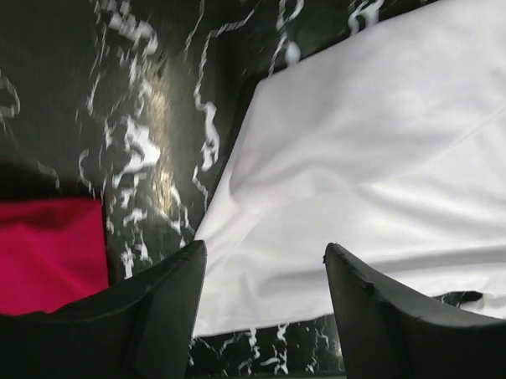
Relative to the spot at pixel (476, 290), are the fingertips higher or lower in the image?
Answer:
higher
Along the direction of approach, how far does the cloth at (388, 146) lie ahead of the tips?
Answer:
0.135 meters
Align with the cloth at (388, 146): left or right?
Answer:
right
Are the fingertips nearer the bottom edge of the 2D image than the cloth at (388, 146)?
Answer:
yes
